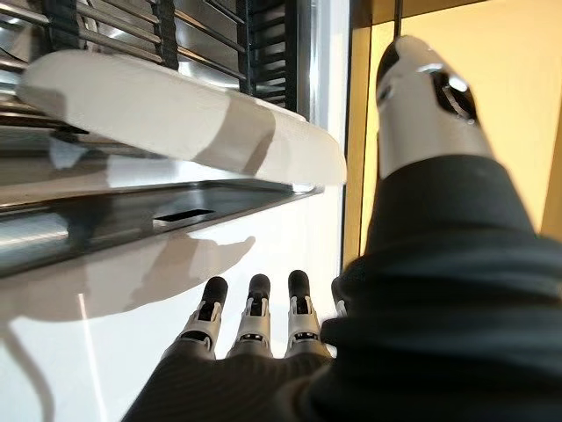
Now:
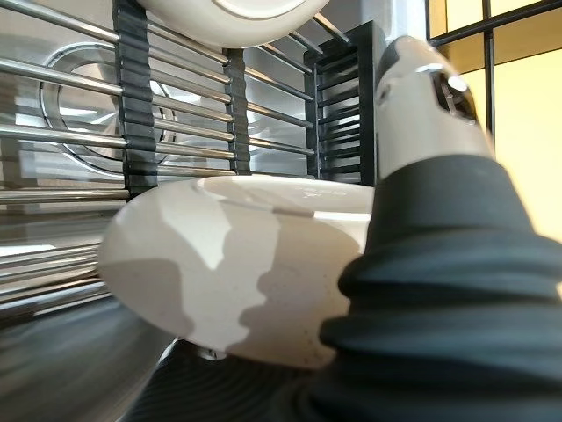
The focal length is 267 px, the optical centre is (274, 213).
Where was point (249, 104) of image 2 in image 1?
[177, 11]
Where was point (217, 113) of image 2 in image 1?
[142, 12]
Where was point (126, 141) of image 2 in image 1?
[48, 20]
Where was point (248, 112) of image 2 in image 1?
[176, 18]
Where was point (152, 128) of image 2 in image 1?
[74, 12]
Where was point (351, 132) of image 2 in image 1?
[277, 57]
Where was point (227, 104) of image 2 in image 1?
[153, 5]
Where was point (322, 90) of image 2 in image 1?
[253, 14]
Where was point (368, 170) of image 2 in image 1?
[290, 95]
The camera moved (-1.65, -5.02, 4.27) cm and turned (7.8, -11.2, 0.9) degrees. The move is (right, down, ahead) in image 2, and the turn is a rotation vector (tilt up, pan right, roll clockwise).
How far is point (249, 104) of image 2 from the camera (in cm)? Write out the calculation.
Match in image 1: (177, 11)
Lens distortion: small
With the camera's turn undone = (177, 11) rotated by (-7.8, 11.2, -0.9) degrees = (236, 72)
Disparity in y = 72 − 104 = -32 px
Pixels from centre = 72 − 213 = -141 px
Depth = (focal length × move down − pixels from centre × move ahead) ÷ disparity = (267 × (-5.02) − (-141) × 4.27) ÷ (-32) = (-1340.34 − (-602.07)) ÷ (-32) = -738.27 ÷ (-32) = 23.1 cm
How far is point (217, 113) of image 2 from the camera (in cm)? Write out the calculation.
Match in image 1: (142, 12)
Lens distortion: small
With the camera's turn undone = (142, 12) rotated by (-7.8, 11.2, -0.9) degrees = (207, 76)
Disparity in y = 76 − 113 = -37 px
Pixels from centre = 76 − 213 = -137 px
Depth = (focal length × move down − pixels from centre × move ahead) ÷ disparity = (267 × (-5.02) − (-137) × 4.27) ÷ (-37) = (-1340.34 − (-584.99)) ÷ (-37) = -755.35 ÷ (-37) = 20.4 cm
